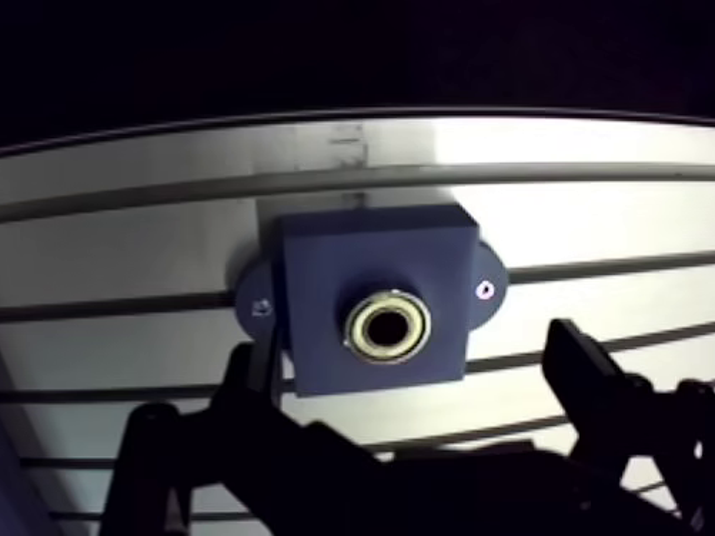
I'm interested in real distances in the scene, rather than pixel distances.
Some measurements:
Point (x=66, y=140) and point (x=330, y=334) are 5 in apart.
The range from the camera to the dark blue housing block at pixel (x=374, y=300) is 8 in.
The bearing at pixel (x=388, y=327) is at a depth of 8 in.
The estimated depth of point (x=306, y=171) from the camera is 8 in.
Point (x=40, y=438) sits 10 in from the camera.
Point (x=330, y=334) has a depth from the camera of 9 in.
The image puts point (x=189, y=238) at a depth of 9 in.
